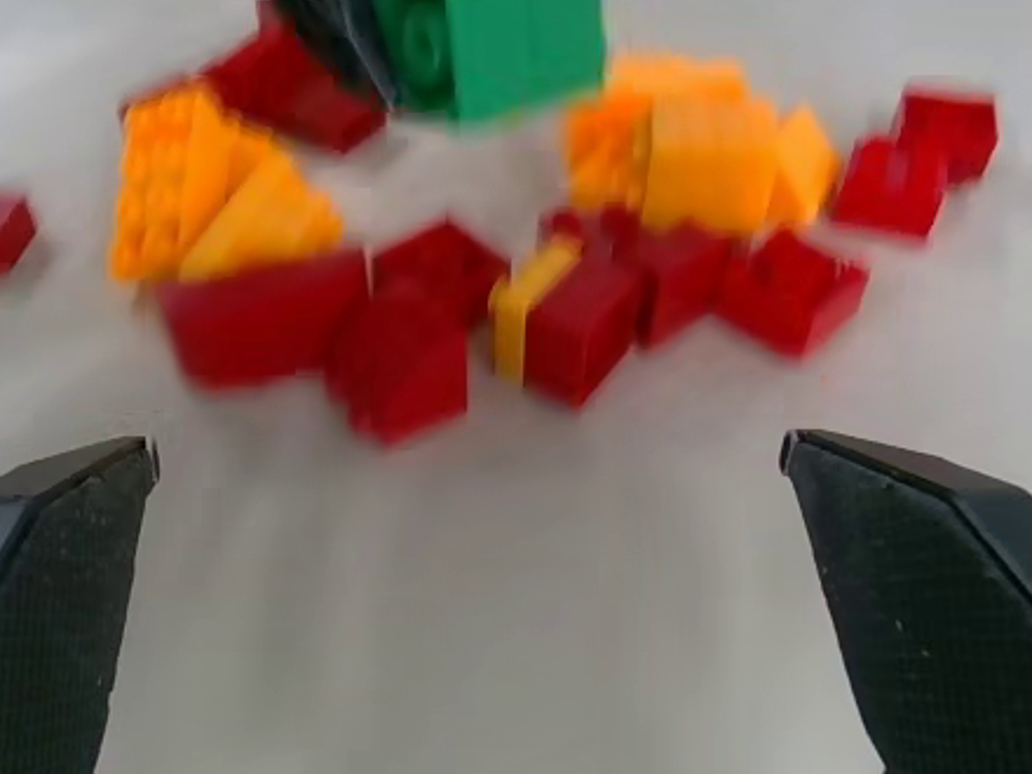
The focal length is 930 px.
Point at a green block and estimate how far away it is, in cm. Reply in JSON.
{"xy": [496, 26], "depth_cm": 20.6}
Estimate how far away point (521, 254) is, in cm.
31.1
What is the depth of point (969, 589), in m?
0.071
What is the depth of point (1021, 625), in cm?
6.5
